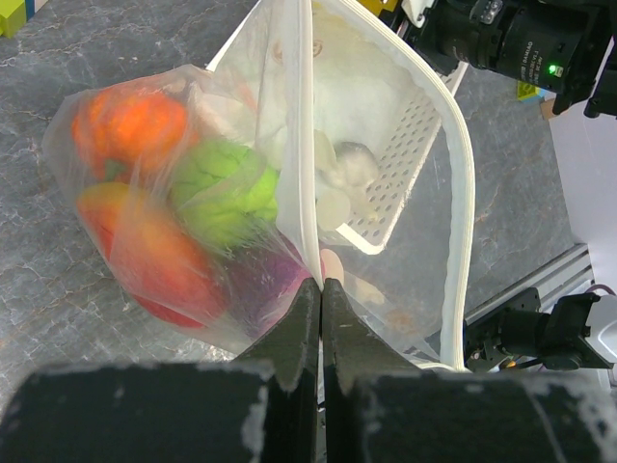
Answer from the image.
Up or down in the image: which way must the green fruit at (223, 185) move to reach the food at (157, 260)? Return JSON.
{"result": "down"}
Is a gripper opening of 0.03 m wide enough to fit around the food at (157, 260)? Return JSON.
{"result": false}
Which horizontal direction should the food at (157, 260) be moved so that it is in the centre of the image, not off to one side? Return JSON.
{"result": "right"}
